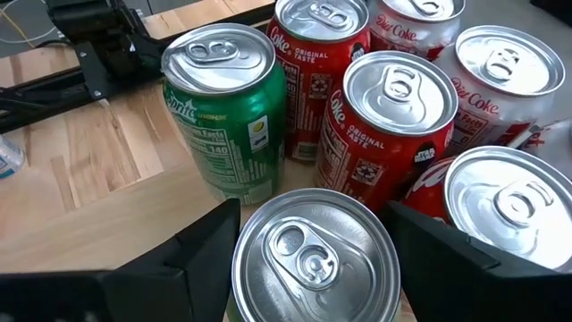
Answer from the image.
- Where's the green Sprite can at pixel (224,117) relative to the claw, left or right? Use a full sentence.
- To reach the green Sprite can at pixel (224,117), the hand has to go left.
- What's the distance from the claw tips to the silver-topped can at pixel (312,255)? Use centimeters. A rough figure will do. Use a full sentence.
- Measured at the fingertips, my distance to the silver-topped can at pixel (312,255) is 2 cm.
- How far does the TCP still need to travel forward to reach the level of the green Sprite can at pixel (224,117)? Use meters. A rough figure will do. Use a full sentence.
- Measured along the approach axis, the fingertips are short of the green Sprite can at pixel (224,117) by 0.04 m.
